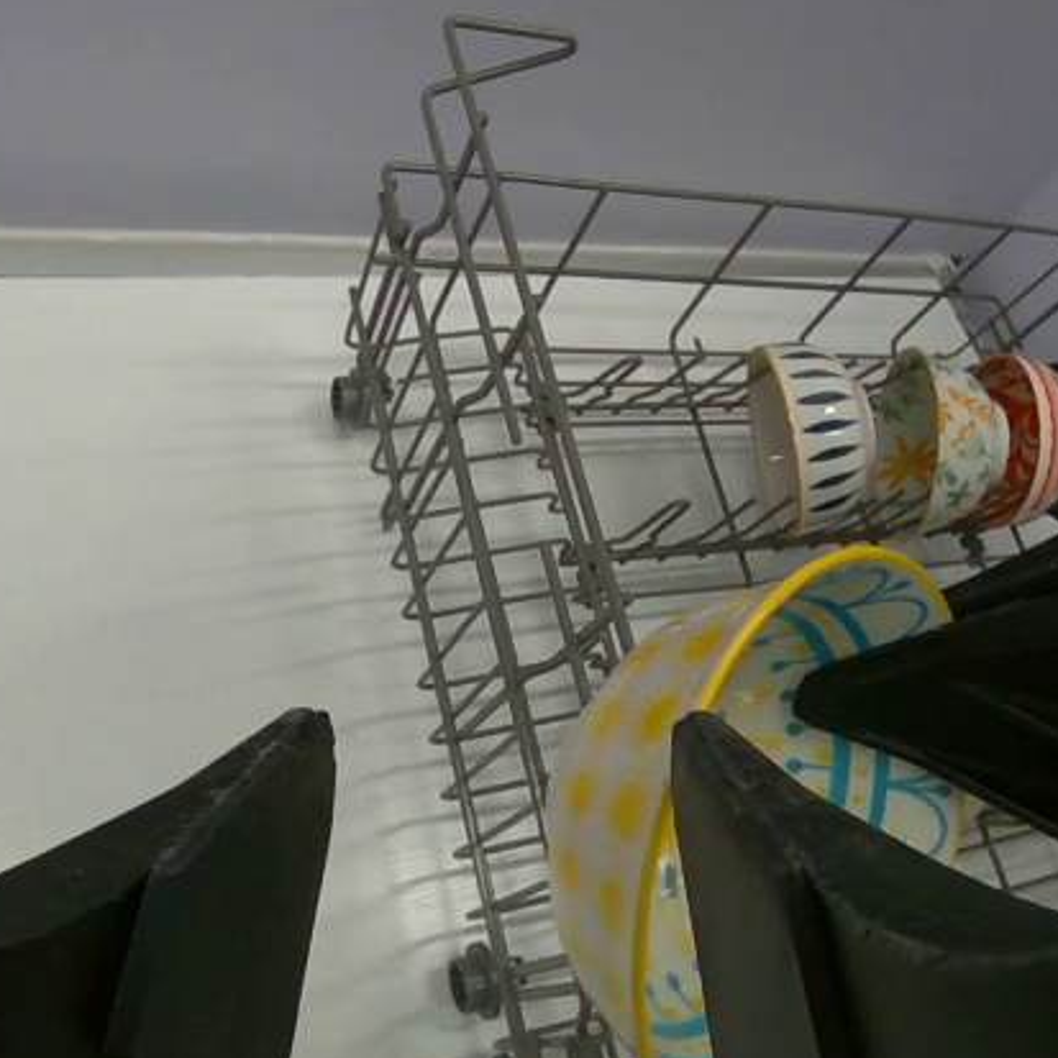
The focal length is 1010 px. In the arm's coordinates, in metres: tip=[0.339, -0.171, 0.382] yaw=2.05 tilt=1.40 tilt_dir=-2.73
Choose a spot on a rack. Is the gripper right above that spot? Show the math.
Rack: at (552, 390)
Spot straight below the gripper: (252, 1014)
Offset right in the image ≈ 0.057 m
Offset up in the image ≈ 0.184 m
Image right, in the arm's axes = (cos(yaw), sin(yaw)) = (cos(2.05), sin(2.05)) = (-0.461, 0.887)
Image up, in the arm's axes = (-sin(yaw), cos(yaw)) = (-0.887, -0.461)
Move = offset right × image right + offset up × image up = 0.057 × (-0.461, 0.887) + 0.184 × (-0.887, -0.461) = (-0.189, -0.034) m
Goal = tip + move = (0.339, -0.171) + (-0.189, -0.034) = (0.150, -0.205) m
Length of the move = √((-0.189)² + (-0.034)²) = 0.192 m
Lined up (within 0.02 m)? 0.192 ≥ 0.02, so no
